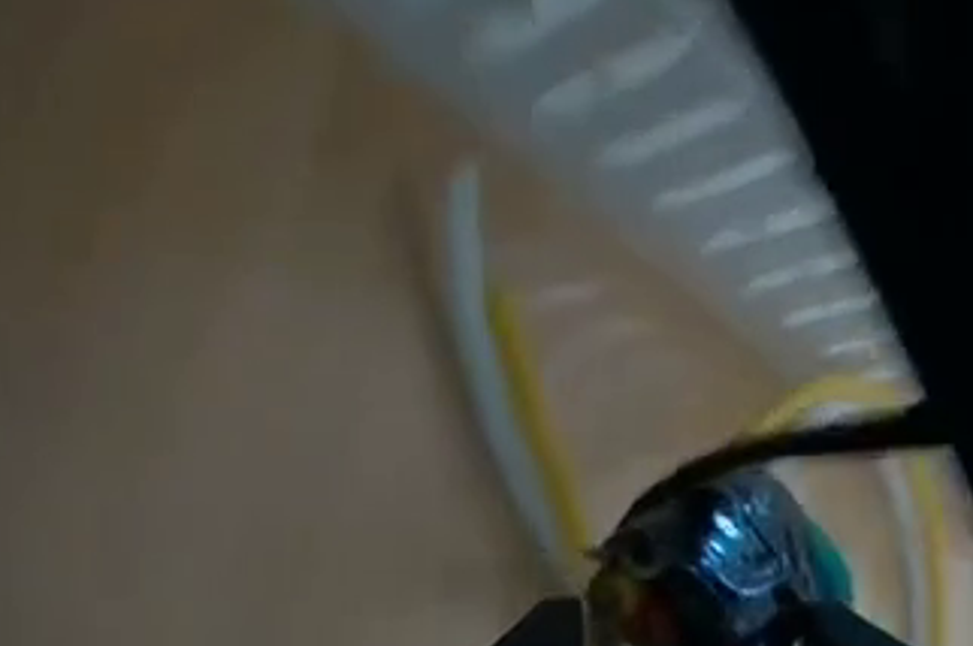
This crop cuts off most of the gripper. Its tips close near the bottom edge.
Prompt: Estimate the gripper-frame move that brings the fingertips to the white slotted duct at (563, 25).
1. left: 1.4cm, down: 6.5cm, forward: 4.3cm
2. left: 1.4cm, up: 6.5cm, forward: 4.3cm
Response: 2

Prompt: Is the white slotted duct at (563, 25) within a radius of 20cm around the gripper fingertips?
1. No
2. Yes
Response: 2

